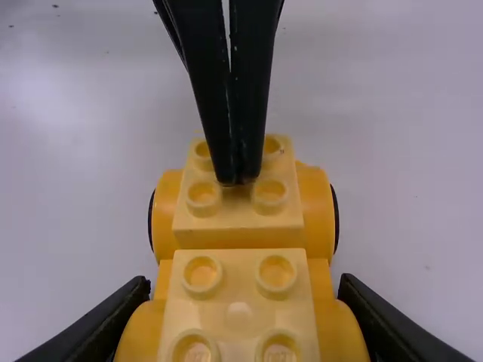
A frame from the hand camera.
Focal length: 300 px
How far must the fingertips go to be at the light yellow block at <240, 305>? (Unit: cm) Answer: 3.3
